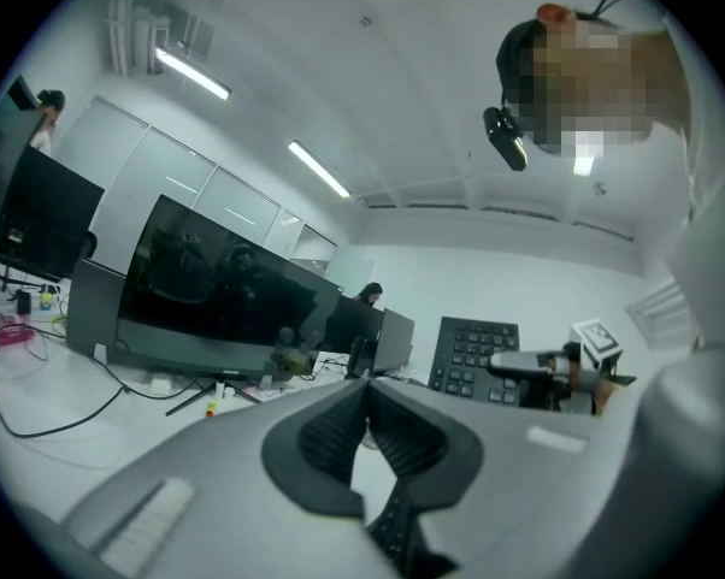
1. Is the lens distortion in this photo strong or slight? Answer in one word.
Strong
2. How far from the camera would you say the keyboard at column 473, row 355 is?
0.24 meters
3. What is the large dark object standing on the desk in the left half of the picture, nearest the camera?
It is a computer monitor with its screen switched off.
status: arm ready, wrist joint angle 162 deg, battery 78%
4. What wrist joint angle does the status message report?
The reported wrist joint angle is 162 degrees.
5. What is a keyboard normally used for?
It is normally used for typing text and commands into a computer.
